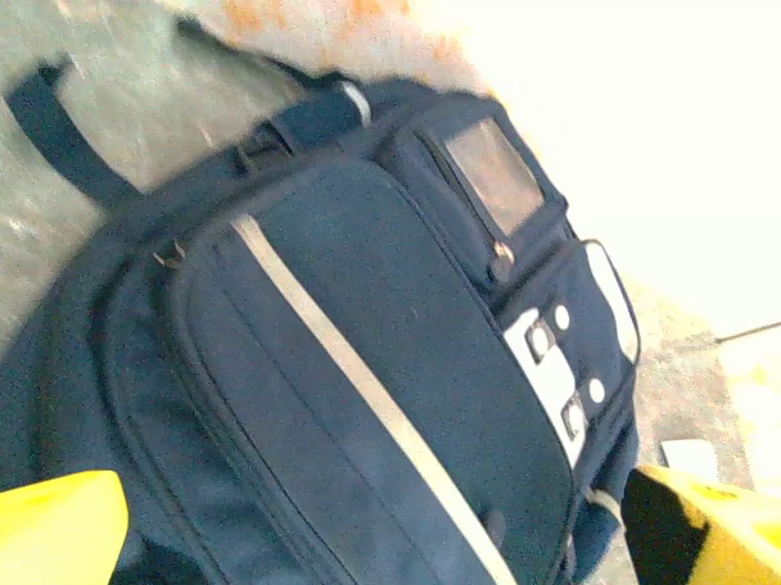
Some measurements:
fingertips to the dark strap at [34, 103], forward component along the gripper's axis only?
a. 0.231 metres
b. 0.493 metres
a. 0.231 metres
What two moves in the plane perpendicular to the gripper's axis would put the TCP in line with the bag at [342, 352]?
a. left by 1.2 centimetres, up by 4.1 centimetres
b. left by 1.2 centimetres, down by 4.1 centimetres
b. left by 1.2 centimetres, down by 4.1 centimetres
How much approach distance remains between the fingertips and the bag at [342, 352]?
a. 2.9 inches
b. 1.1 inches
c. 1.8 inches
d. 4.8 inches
d. 4.8 inches
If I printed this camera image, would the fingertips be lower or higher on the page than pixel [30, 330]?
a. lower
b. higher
a. lower
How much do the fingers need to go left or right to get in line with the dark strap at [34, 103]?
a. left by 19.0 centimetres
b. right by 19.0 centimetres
a. left by 19.0 centimetres
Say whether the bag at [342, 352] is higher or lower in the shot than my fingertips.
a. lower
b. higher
b. higher
